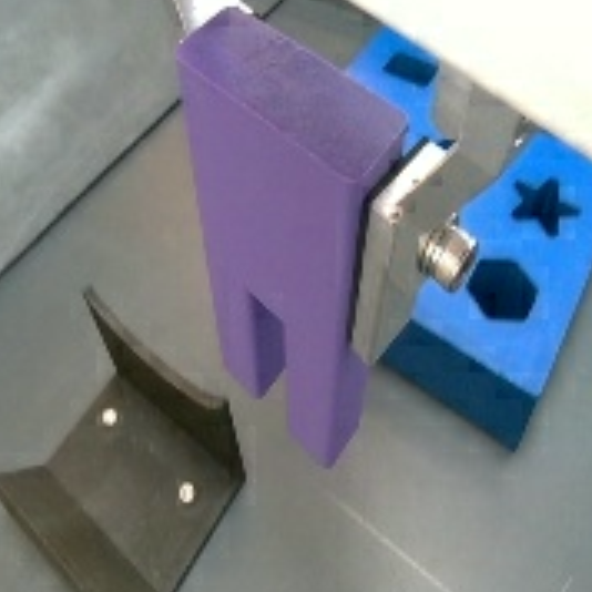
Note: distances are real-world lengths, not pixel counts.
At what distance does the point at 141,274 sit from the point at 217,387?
0.378 feet

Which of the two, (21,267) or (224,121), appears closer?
(224,121)

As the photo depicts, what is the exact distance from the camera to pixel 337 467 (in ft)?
1.11

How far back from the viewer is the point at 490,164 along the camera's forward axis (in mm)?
96

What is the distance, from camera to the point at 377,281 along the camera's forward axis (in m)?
0.12

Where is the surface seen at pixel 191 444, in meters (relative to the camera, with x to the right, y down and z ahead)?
(-0.071, 0.075, 0.345)

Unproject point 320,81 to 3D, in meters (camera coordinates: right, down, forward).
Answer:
(0.006, -0.036, 0.120)

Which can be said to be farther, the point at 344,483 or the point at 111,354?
the point at 111,354

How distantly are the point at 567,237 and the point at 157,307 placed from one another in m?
0.30

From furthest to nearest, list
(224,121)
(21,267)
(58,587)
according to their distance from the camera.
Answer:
(21,267) > (58,587) > (224,121)

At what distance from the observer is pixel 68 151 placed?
484 millimetres

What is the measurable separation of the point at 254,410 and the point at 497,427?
0.16 m

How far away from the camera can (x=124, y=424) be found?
35.6 centimetres

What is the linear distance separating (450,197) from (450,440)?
0.865 feet

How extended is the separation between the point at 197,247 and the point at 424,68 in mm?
233

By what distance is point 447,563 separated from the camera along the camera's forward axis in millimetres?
303

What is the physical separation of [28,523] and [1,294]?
202 millimetres

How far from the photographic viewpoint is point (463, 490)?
32.5cm

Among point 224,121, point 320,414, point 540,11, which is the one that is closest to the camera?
point 540,11

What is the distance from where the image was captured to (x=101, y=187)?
1.629ft

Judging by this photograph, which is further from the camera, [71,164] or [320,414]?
[71,164]

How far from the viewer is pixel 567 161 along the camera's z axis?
0.39 metres

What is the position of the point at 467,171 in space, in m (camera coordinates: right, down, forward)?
(0.032, -0.017, 0.100)
